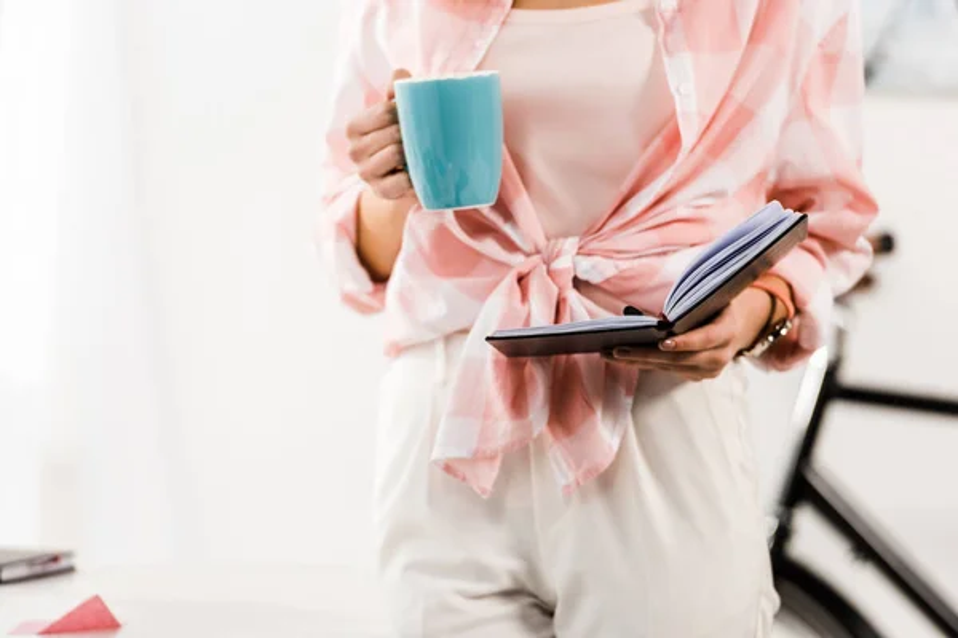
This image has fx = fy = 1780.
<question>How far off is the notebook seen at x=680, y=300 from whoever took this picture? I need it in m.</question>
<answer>Close to 1.36m.</answer>
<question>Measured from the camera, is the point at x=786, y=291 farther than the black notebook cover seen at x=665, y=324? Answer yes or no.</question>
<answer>Yes</answer>
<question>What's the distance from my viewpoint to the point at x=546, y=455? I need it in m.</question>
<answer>The depth is 1.52m.</answer>
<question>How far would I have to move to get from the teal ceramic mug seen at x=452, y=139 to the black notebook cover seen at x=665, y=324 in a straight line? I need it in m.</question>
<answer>About 0.23m, straight-line.</answer>
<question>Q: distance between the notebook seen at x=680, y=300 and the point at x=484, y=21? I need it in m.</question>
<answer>About 0.33m.</answer>
